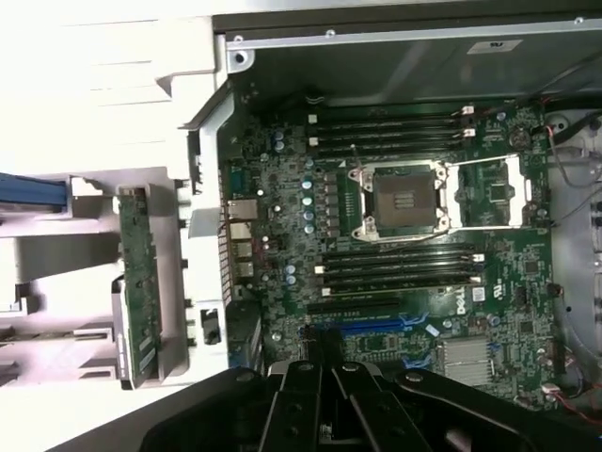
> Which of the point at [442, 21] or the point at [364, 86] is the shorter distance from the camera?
It looks like the point at [442, 21] is nearer.
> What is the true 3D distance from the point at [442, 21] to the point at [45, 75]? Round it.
They're about 37 cm apart.
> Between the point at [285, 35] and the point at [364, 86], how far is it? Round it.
My estimate is 12 cm.
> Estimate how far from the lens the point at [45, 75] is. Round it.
It's 36 cm away.
